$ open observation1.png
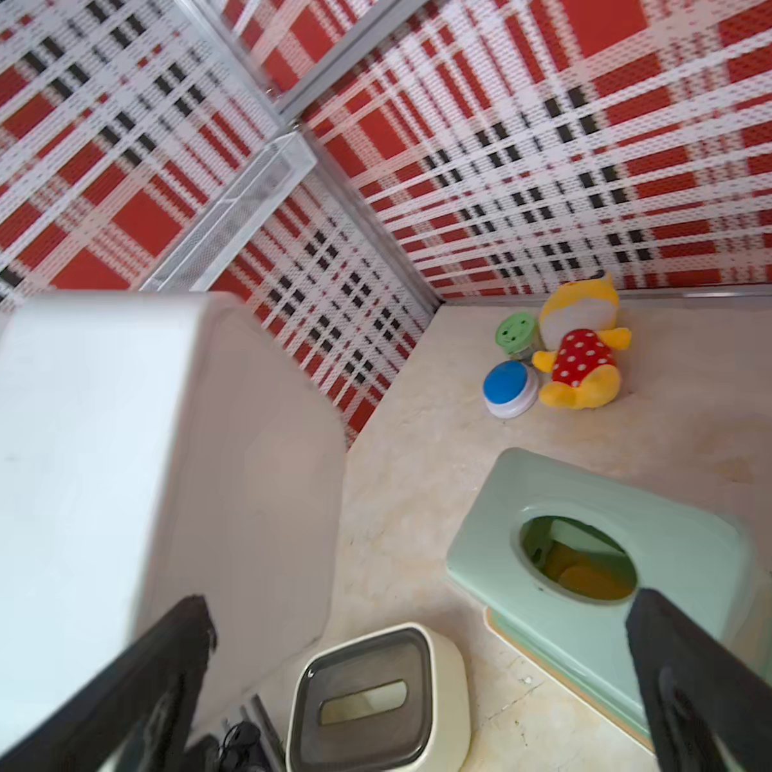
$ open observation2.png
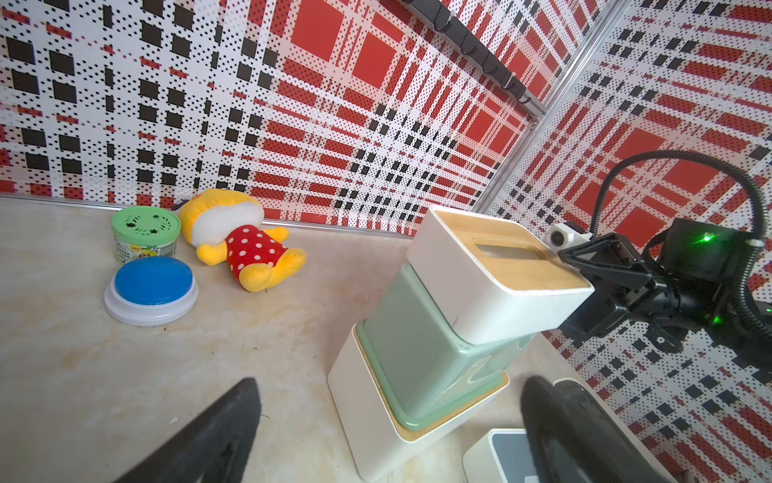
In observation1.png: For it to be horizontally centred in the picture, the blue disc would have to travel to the left.
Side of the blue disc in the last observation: left.
